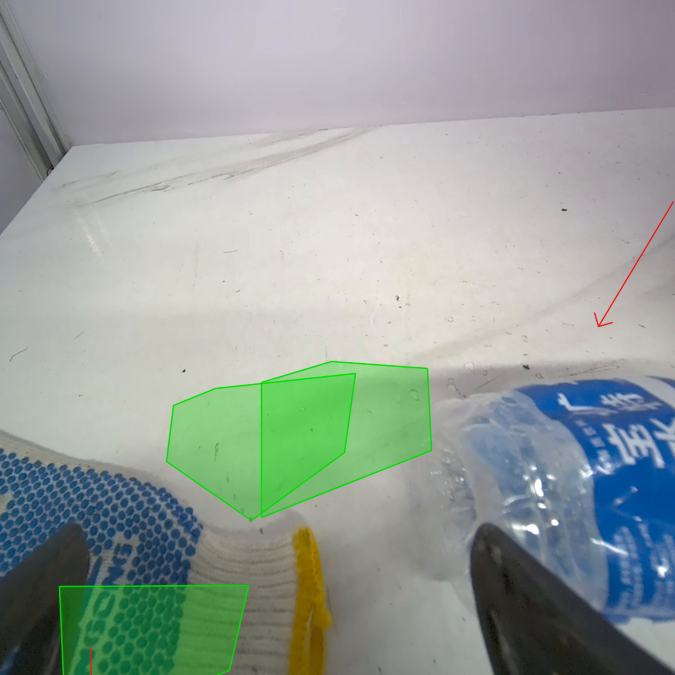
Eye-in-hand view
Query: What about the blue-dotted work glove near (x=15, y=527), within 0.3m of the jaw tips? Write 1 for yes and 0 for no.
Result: 1
